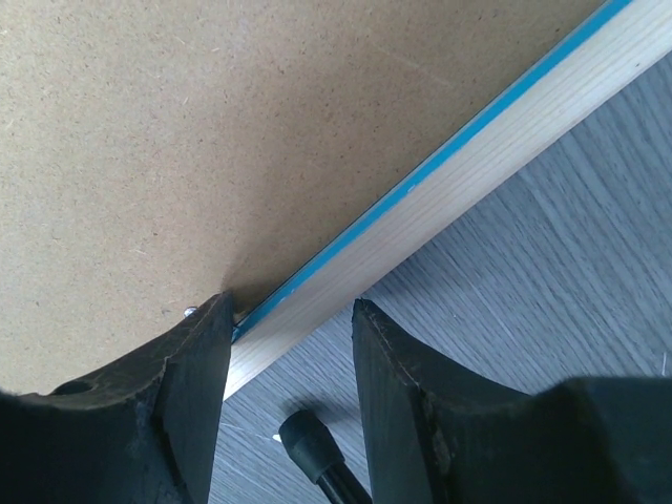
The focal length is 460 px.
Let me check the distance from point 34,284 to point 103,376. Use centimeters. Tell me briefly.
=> Point 103,376 lies at a distance from point 34,284 of about 9.4 centimeters.
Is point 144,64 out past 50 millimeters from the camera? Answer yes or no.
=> yes
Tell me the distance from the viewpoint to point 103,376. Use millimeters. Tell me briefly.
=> Looking through the camera, point 103,376 is about 78 millimeters away.
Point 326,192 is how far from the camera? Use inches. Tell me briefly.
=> The camera sees point 326,192 at a depth of 5.2 inches.
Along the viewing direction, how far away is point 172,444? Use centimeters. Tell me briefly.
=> From the viewpoint of this photo, point 172,444 is 7.5 centimeters away.
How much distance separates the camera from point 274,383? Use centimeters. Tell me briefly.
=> Along the camera's viewing axis, point 274,383 is 18.2 centimeters out.
